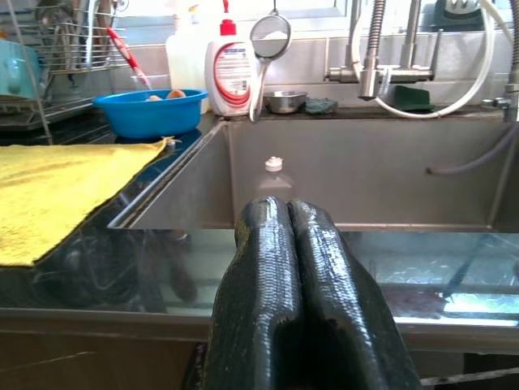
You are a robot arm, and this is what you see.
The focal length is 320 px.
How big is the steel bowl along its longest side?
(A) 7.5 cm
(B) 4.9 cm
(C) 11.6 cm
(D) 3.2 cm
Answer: A
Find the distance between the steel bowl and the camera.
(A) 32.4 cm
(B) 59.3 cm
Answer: B
